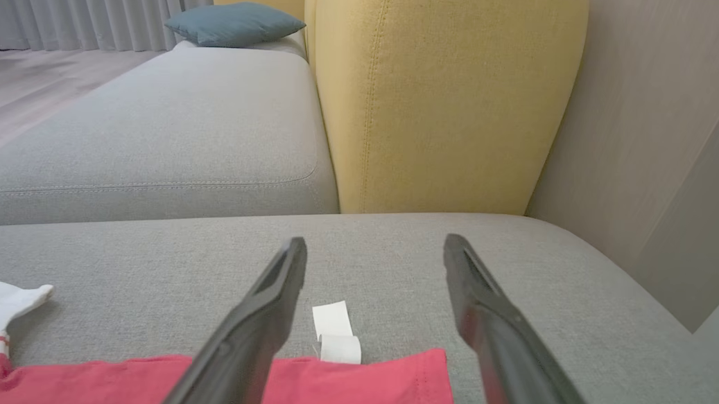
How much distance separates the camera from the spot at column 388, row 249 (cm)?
Its depth is about 33.3 cm.
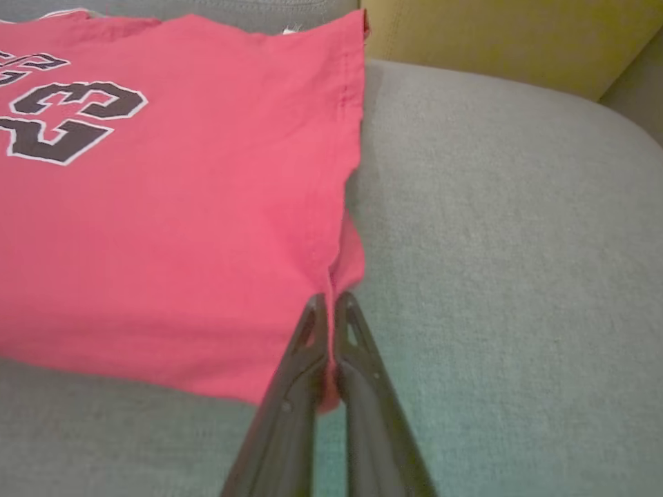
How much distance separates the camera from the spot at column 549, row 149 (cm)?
Its depth is about 26.0 cm.
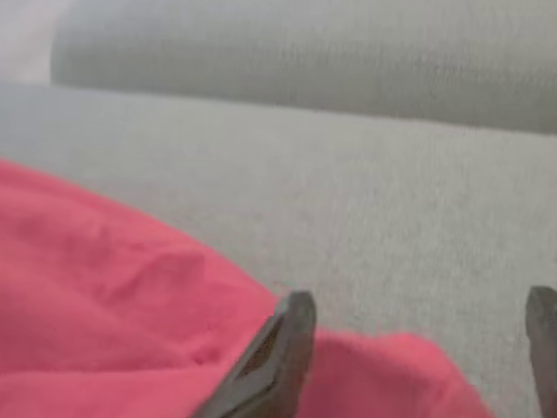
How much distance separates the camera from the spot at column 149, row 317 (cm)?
Its depth is about 17.9 cm.
